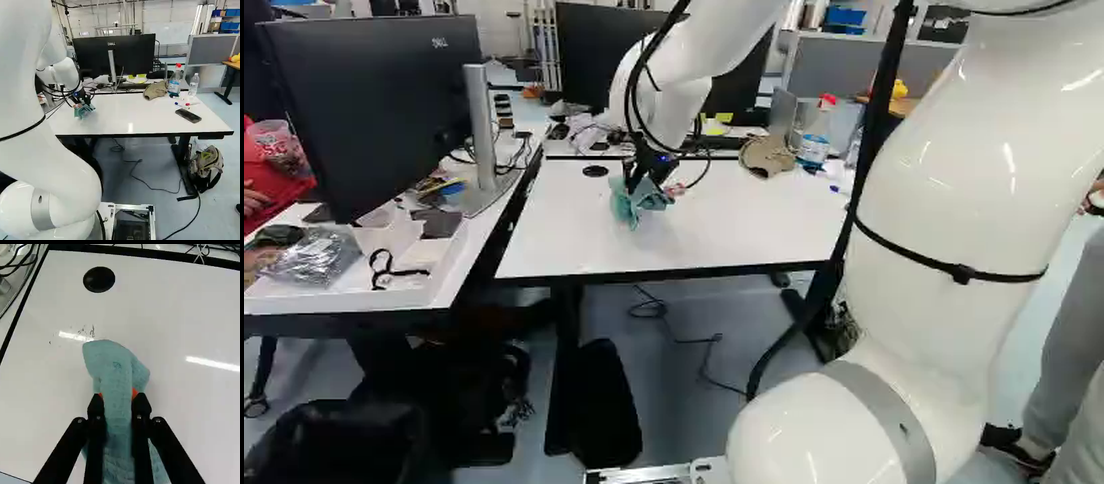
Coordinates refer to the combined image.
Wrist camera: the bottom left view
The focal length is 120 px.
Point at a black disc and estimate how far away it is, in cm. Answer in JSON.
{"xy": [98, 280], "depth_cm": 32.8}
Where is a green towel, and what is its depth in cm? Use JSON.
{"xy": [116, 370], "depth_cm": 12.0}
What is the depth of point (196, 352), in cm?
27.3
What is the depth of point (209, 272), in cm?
31.8
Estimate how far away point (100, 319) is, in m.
0.304
